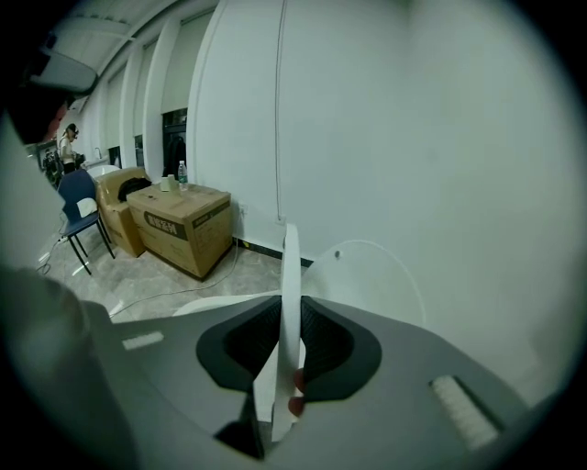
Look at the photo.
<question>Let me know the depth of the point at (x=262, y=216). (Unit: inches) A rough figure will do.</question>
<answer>About 45 in.</answer>
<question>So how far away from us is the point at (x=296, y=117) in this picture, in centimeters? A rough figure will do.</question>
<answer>About 73 cm.</answer>
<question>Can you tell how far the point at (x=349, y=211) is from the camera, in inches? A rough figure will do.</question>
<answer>About 37 in.</answer>
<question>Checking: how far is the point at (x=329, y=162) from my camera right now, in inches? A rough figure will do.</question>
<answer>About 32 in.</answer>
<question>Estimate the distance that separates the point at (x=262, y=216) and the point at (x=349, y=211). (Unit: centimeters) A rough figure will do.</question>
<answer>About 69 cm.</answer>
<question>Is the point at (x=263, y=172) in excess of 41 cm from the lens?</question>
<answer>Yes.</answer>
